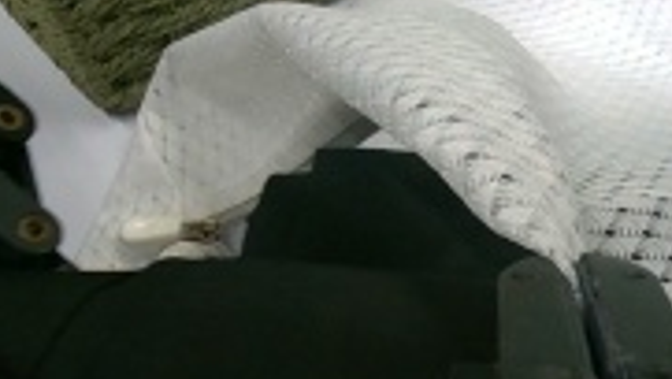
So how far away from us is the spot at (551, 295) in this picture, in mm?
About 98 mm.
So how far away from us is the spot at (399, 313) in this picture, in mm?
About 147 mm.
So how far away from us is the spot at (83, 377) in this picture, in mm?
About 147 mm.
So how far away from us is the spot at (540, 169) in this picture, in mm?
About 160 mm.
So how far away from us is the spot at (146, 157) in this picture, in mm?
About 248 mm.
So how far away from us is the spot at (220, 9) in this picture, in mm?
About 308 mm.
